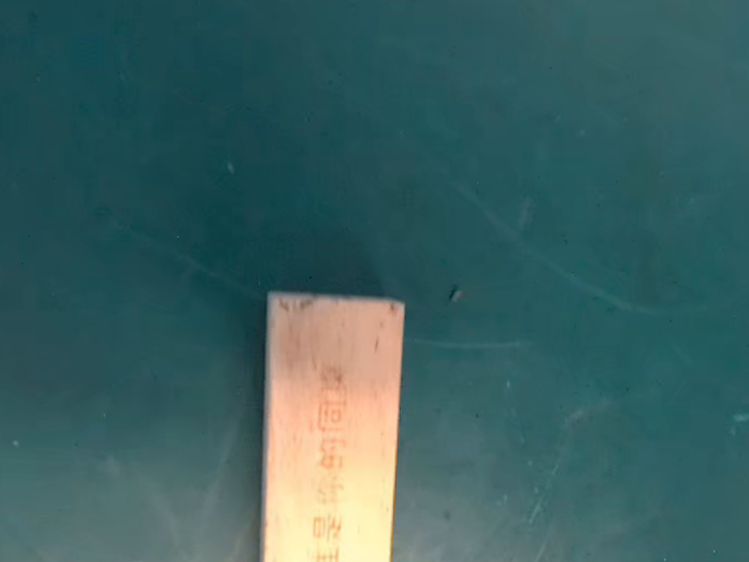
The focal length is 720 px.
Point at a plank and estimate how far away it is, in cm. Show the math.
Position in the image: (331, 398)
Edge pixels: (263, 498), (392, 501)
Span in pixels = √((392 - 263)² + (501 - 498)²) = 129 px
Real span ≈ 2.5 cm
Distance = focal length · real span / span in pixels = 720 · 2.5 / 129 = 14.0 cm
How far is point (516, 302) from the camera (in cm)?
15.7
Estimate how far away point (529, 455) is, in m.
0.163
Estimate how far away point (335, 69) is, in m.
0.140
